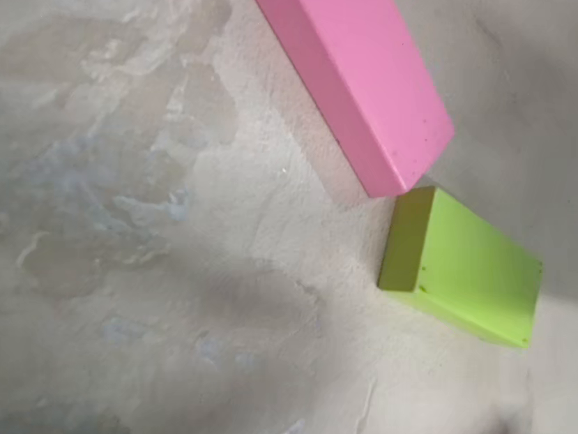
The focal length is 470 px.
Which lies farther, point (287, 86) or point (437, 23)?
point (437, 23)

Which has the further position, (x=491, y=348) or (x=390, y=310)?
(x=491, y=348)

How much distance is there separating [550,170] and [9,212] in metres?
0.179

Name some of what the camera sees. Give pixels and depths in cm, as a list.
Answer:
- lime block (461,273): 12.5 cm

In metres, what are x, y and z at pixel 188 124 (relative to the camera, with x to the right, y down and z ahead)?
(-0.021, -0.018, 0.102)

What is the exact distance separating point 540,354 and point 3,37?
182 mm

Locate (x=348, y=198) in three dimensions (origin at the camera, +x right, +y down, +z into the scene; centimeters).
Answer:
(1.6, -0.4, 12.3)

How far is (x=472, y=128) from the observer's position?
15.4 centimetres

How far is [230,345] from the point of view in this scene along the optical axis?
0.335ft

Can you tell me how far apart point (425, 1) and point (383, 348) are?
0.326 feet

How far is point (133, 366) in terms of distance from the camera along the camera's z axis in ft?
0.300

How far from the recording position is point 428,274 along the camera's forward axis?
119mm

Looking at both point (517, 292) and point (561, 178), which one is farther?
point (561, 178)

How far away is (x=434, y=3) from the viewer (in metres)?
0.149

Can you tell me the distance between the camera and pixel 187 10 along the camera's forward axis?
10.4cm

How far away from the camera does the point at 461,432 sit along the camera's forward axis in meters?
0.139

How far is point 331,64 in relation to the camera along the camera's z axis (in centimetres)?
11.0

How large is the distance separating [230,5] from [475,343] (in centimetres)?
11.7
